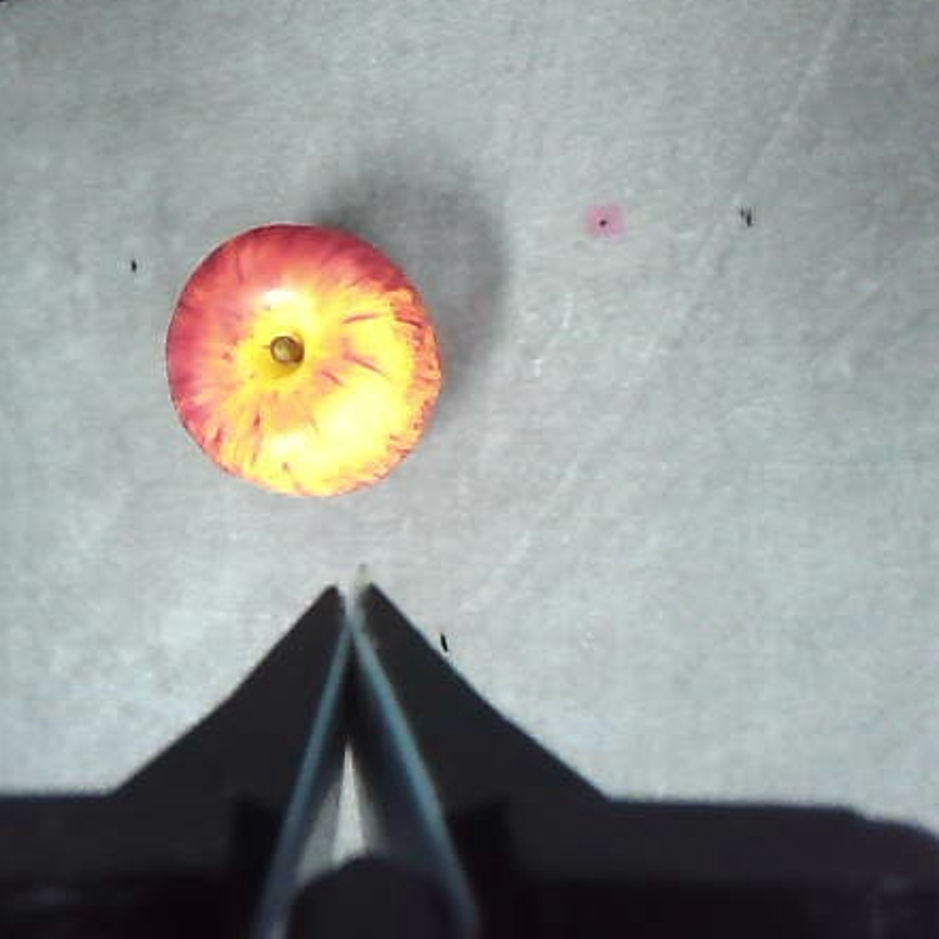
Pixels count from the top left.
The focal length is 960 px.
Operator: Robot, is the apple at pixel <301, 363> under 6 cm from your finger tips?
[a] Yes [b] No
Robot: b
